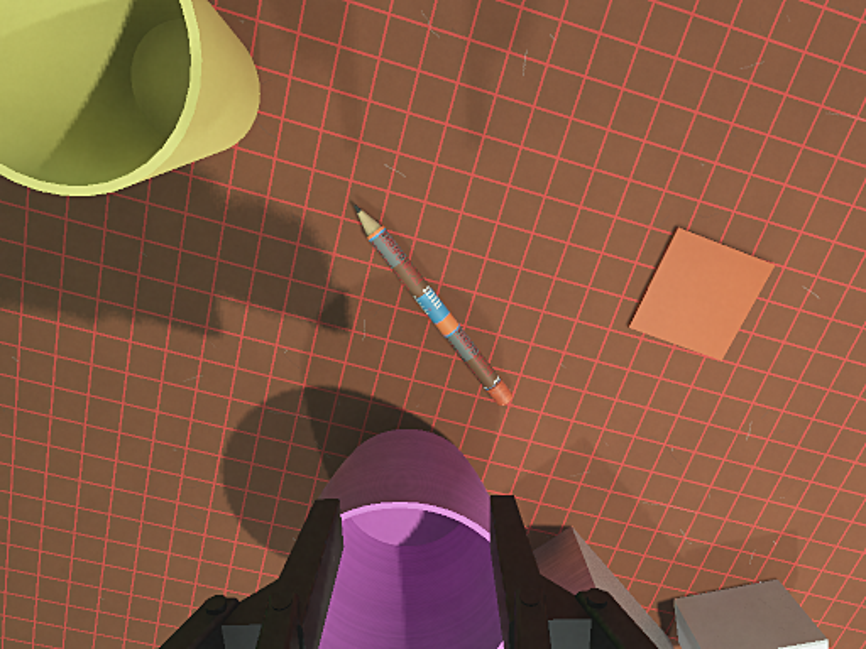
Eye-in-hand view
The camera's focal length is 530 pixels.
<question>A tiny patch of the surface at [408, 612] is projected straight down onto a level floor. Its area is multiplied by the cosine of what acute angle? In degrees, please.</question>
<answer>82 deg</answer>
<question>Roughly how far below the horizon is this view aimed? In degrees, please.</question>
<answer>73 deg</answer>
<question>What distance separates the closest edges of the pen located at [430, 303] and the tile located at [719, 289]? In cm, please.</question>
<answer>7.0cm</answer>
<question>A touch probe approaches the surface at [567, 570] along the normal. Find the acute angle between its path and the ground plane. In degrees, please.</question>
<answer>0 deg</answer>
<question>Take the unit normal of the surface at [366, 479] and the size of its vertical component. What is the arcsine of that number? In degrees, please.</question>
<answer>5 deg</answer>
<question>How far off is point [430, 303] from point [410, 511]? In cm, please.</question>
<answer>12.9cm</answer>
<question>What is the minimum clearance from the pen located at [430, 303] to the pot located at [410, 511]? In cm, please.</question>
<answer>3.3cm</answer>
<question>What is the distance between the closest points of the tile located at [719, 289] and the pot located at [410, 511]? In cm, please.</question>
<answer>11.0cm</answer>
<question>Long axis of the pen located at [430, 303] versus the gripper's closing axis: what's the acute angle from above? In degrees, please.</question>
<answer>55 deg</answer>
